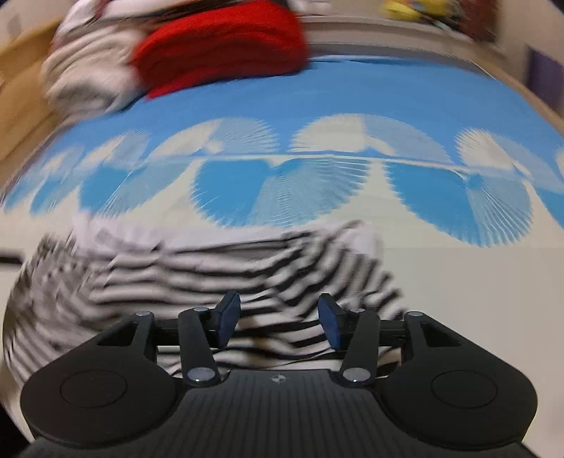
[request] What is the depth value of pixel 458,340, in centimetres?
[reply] ~6.6 centimeters.
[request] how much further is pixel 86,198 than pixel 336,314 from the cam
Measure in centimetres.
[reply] ~35.9 centimeters.
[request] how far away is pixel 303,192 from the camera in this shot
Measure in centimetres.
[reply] ~36.4 centimeters.
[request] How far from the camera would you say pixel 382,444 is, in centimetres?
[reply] ~3.5 centimeters.
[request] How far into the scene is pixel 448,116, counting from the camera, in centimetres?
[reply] ~46.8 centimeters.
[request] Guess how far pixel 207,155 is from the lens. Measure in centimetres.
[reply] ~47.1 centimeters.
